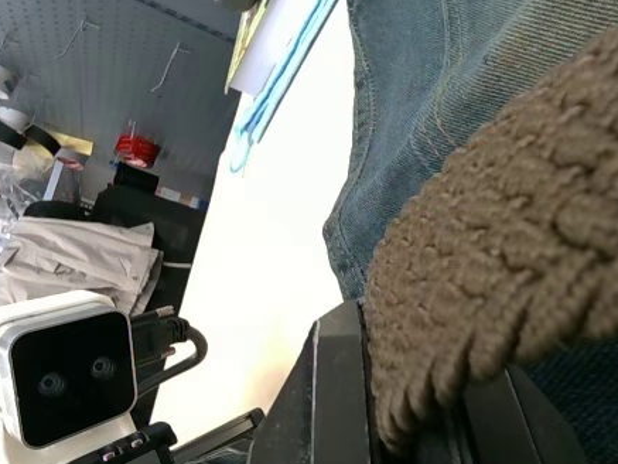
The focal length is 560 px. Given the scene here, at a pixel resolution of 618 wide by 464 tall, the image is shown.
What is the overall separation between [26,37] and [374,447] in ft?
4.026

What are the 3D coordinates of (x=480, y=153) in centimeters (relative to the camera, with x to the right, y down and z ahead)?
(2.2, -1.0, 6.9)

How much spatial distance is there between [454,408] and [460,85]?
0.131 m

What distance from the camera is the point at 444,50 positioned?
8.51 inches

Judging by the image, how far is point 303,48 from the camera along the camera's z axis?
46.7cm

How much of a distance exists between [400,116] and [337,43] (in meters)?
0.185

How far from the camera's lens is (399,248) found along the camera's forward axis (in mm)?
78

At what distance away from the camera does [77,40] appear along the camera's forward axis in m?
1.062

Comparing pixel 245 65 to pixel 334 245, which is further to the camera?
pixel 245 65

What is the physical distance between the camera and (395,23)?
0.906 feet

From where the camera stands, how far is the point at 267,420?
6.6 centimetres

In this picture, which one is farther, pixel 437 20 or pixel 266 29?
pixel 266 29

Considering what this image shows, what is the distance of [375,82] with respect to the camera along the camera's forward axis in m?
0.273

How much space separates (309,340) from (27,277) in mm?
1439

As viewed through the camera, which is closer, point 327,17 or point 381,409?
point 381,409

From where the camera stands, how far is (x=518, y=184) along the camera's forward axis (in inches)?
2.39

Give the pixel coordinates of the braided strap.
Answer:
[583, 211]

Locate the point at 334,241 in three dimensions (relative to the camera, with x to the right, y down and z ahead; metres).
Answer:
(0.009, 0.004, 0.214)
